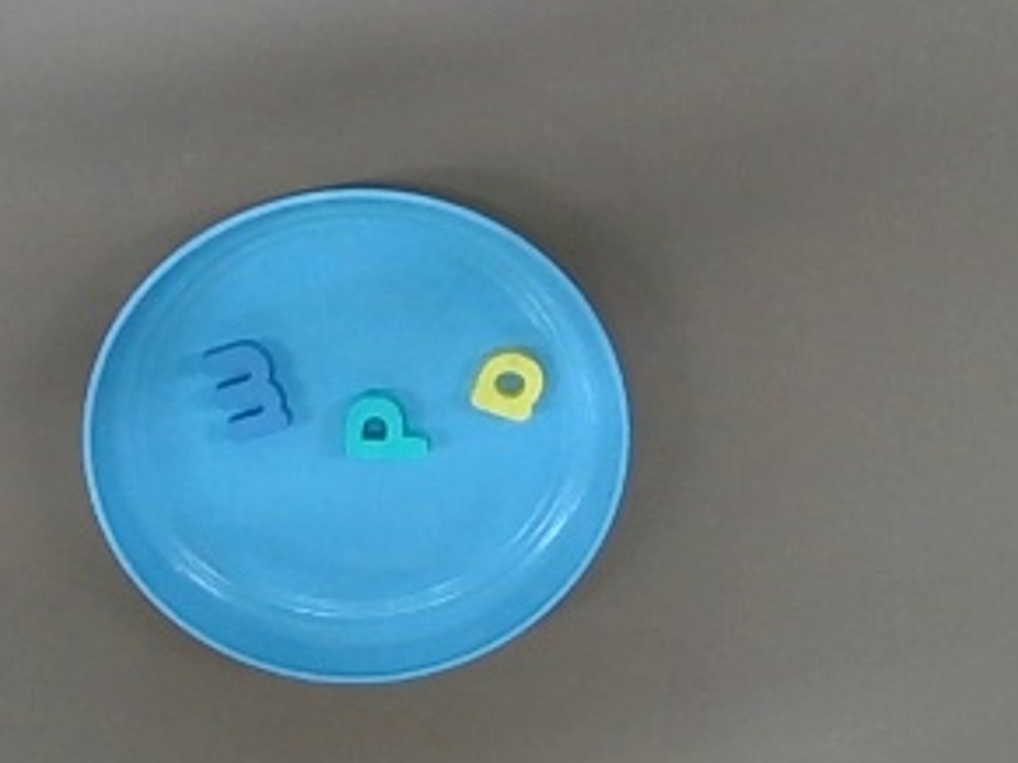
the blue plate est. width: 7.7 inches
